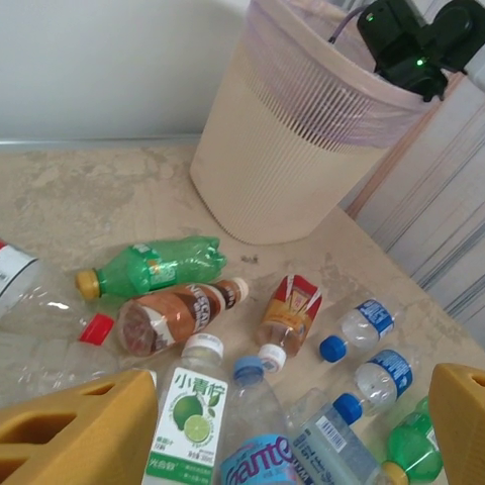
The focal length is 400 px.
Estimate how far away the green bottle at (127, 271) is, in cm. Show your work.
Actual size: about 15.9 cm
Edge pixels: (75, 282), (221, 253)
Apparent size = sqrt((221 - 75)^2 + (282 - 253)^2) = 149 px
Distance = focal length * actual size / apparent size = 400 * 15.9 / 149 = 42.7 cm
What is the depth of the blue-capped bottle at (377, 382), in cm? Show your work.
Actual size: about 5.4 cm
Edge pixels: (360, 366), (395, 399)
Apparent size = sqrt((395 - 360)^2 + (399 - 366)^2) = 48 px
Distance = focal length * actual size / apparent size = 400 * 5.4 / 48 = 45.0 cm
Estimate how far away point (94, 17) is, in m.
0.554
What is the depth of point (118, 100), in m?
0.677
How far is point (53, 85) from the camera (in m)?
0.584
